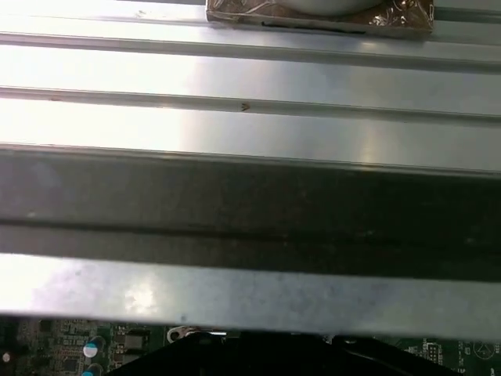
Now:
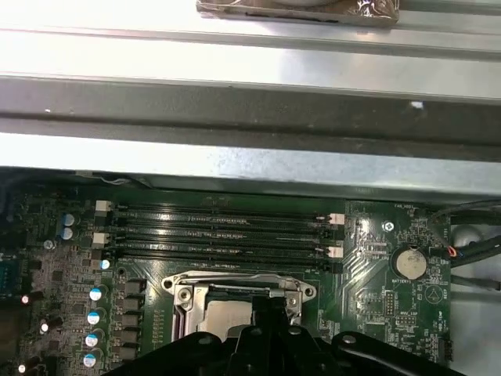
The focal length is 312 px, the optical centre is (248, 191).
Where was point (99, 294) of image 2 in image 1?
[94, 349]
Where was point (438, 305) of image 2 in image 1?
[490, 360]
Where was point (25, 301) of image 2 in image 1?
[6, 359]
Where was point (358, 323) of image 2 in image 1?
out of view
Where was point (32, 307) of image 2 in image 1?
[16, 364]
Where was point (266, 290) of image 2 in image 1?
hidden
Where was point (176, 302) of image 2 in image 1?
hidden
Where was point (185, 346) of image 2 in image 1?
on the gripper
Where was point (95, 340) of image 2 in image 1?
out of view
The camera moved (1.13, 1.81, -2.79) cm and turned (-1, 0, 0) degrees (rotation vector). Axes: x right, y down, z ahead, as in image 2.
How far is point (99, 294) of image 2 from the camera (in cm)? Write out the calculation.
Match in image 1: (94, 349)
Lens distortion: small
Without the rotation = (94, 349) rotated by (1, 0, 0) degrees = (95, 342)
Disparity in y = 342 - 294 = 48 px
Pixels from centre = 342 - 191 = 151 px
Depth = (focal length * move down - pixels from centre * move ahead) / disparity = (312 * 1.81 - 151 * (-2.79)) / 48 = (564.72 - (-421.29)) / 48 = 986.01 / 48 = 20.5 cm
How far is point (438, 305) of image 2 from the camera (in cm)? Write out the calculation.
Match in image 1: (490, 360)
Lens distortion: small
Without the rotation = (490, 360) rotated by (1, 0, 0) degrees = (488, 353)
Disparity in x = 488 - 438 = 50 px
Pixels from centre = 488 - 248 = 240 px
Depth = (focal length * move right - pixels from centre * move ahead) / disparity = (312 * 1.13 - 240 * (-2.79)) / 50 = (352.56 - (-669.6)) / 50 = 1022.16 / 50 = 20.4 cm
